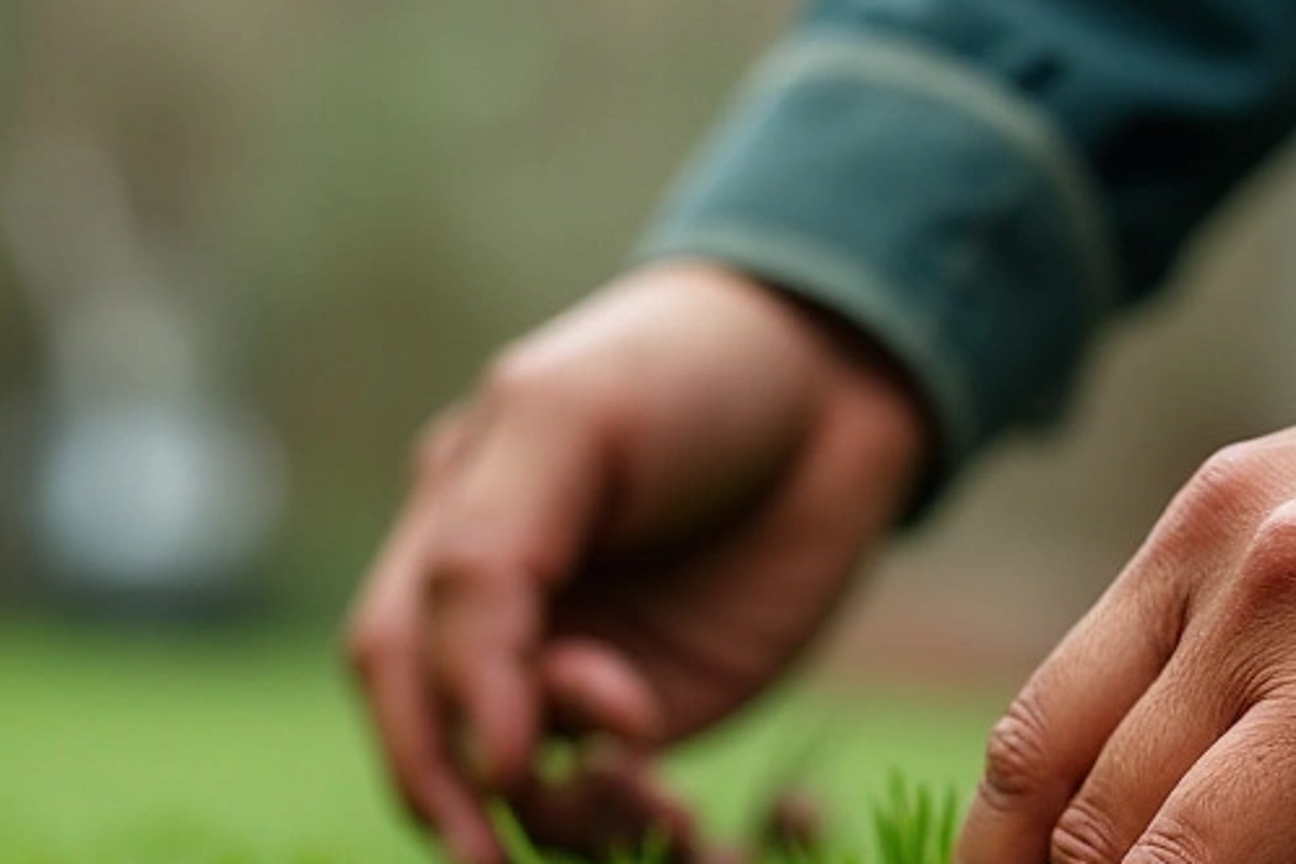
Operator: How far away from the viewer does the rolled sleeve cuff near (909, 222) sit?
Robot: 1.046 meters
